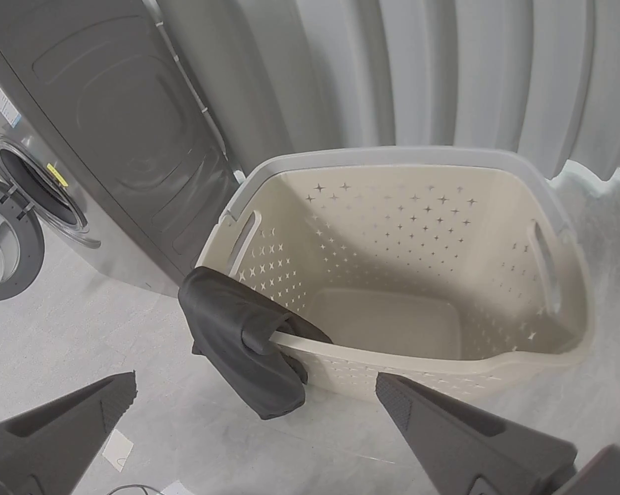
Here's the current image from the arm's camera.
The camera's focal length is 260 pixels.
What's the distance between the spot at [437, 101] and the spot at [227, 215]? I need it in centimetres. Format: JSON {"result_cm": 63.5}
how far away is the spot at [295, 342] from the camera in this shot
I need it in centimetres. Format: JSON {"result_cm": 23.0}
How far back from the spot at [436, 330] is the spot at [151, 284] along the optical axis? I need it in centimetres. Format: JSON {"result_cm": 12.9}
What distance separates the spot at [437, 101] from the camera? I need it in centimetres. Format: JSON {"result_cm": 61.2}
Please report the distance between the lens and the spot at [166, 13]. I need it in centimetres. Format: JSON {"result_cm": 47.4}
